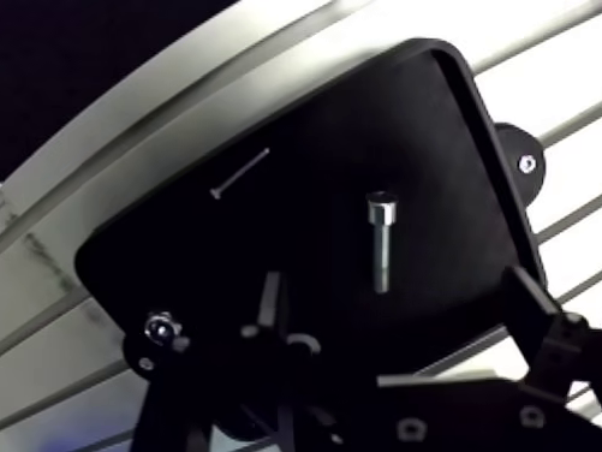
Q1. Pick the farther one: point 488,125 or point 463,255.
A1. Point 463,255.

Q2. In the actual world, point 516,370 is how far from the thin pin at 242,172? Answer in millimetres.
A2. 211 millimetres.

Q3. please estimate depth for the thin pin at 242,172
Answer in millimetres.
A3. 197 millimetres.

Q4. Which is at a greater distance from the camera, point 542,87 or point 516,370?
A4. Point 516,370.

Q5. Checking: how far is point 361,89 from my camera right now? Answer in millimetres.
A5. 186 millimetres.

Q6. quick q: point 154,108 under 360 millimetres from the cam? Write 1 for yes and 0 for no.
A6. 1

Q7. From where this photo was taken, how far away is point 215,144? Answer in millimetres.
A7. 199 millimetres.

